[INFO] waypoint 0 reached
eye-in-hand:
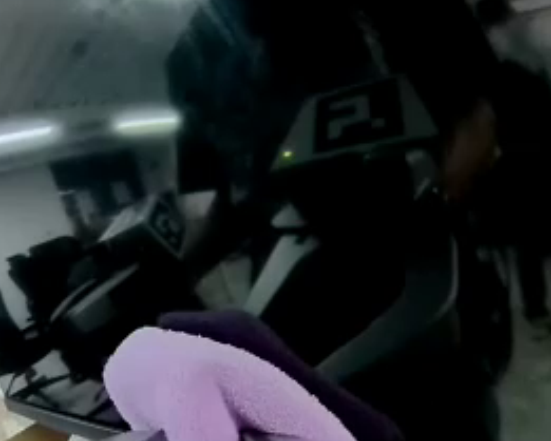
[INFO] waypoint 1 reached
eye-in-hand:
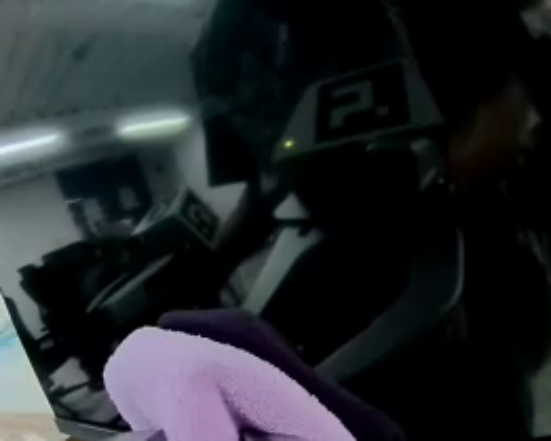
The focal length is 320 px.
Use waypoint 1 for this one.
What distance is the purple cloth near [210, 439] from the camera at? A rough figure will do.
81 mm
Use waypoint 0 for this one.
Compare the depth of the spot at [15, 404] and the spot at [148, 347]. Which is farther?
the spot at [15, 404]
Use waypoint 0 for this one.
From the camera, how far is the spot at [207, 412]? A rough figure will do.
86 mm
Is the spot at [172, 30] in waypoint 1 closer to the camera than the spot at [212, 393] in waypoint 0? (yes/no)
no
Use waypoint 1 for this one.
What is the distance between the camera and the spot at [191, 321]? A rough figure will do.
119 mm
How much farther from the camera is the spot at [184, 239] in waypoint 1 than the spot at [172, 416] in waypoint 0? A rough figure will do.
36 mm
